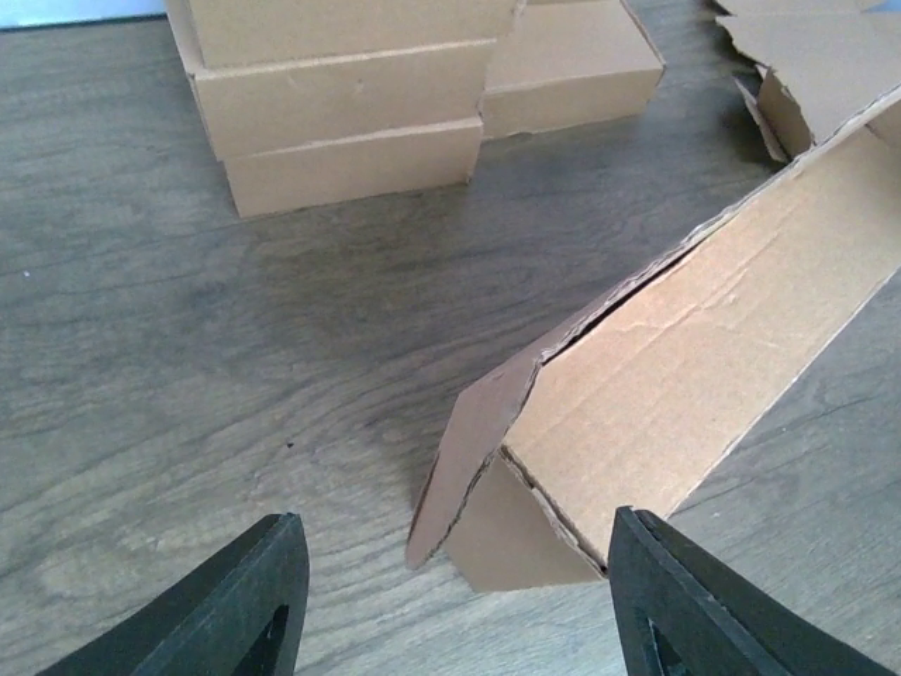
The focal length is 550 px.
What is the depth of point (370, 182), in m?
0.41
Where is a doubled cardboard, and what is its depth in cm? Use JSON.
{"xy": [258, 109], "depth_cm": 31.8}
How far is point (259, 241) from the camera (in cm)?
39.6
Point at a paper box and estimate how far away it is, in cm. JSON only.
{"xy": [827, 55], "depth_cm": 58.9}
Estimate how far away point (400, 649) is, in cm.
30.0
